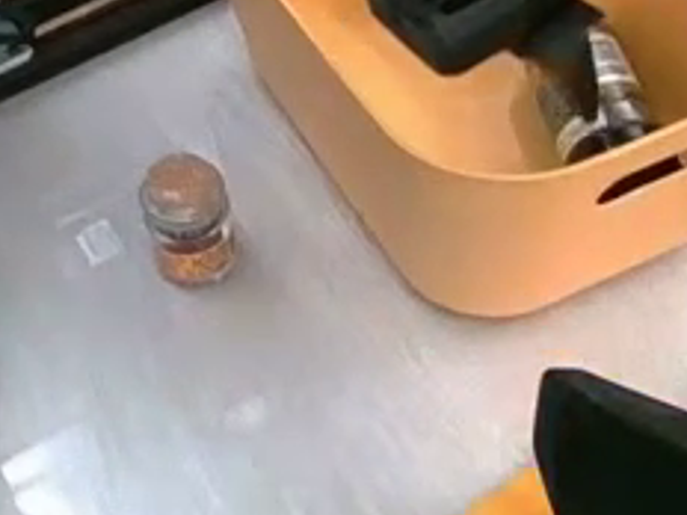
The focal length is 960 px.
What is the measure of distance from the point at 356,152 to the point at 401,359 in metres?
0.095

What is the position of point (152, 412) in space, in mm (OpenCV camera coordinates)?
(-86, 70, 425)

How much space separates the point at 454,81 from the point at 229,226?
0.164 meters

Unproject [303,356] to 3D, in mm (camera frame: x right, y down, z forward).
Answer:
(-20, 45, 443)

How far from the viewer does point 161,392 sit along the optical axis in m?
0.432

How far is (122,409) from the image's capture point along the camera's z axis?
1.399 ft

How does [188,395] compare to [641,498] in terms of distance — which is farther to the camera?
[188,395]

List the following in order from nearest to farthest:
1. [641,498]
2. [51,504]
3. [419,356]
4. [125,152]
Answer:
[641,498] → [51,504] → [419,356] → [125,152]

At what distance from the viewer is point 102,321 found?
0.456m

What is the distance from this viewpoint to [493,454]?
413 mm

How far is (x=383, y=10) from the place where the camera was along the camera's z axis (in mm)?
343

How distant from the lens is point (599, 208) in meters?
0.384

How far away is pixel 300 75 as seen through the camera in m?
0.439

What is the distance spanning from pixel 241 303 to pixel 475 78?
0.185m

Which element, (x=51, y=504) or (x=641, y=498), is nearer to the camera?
(x=641, y=498)

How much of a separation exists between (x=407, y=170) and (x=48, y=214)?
215 mm

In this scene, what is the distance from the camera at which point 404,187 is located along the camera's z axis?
39.5cm

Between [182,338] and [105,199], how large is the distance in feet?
0.334

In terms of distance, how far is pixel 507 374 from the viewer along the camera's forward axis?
435mm

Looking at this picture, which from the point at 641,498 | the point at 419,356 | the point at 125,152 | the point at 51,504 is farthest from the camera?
the point at 125,152

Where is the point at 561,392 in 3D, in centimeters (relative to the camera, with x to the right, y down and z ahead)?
(2.2, 1.4, 10.7)

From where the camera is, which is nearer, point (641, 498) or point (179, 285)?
point (641, 498)

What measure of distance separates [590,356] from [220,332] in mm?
162
